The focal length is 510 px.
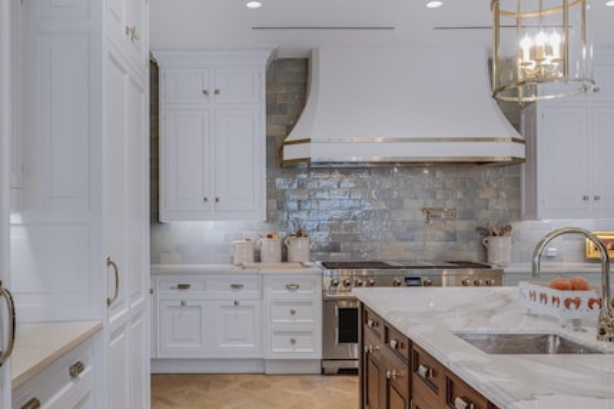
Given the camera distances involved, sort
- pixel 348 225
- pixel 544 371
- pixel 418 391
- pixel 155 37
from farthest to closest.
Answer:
1. pixel 348 225
2. pixel 155 37
3. pixel 418 391
4. pixel 544 371

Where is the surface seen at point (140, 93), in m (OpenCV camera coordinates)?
(-0.92, -0.61, 2.72)

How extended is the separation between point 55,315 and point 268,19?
108 inches

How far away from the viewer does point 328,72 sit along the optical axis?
177 inches

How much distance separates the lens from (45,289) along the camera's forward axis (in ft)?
6.38

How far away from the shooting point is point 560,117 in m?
4.72

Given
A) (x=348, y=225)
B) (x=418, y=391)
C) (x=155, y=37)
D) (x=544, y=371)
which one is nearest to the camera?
(x=544, y=371)

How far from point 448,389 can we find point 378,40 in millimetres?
3399

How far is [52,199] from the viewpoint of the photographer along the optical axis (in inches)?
77.3

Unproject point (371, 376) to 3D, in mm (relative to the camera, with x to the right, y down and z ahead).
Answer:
(339, 929, 2735)

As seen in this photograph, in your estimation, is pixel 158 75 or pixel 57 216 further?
pixel 158 75

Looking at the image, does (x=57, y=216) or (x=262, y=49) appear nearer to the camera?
(x=57, y=216)

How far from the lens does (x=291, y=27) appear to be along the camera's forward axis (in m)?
4.03

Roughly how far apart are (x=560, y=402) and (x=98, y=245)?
5.40 ft

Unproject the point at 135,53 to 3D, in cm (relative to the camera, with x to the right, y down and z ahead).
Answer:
(-90, -79, 258)

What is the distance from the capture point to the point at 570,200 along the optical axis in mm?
4733

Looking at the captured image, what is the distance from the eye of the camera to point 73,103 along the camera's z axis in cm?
197

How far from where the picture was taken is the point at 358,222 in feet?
15.9

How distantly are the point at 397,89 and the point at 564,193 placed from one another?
5.73ft

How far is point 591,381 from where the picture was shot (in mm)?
1276

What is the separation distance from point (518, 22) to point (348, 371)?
3.11 metres

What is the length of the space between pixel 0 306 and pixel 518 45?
1961 mm
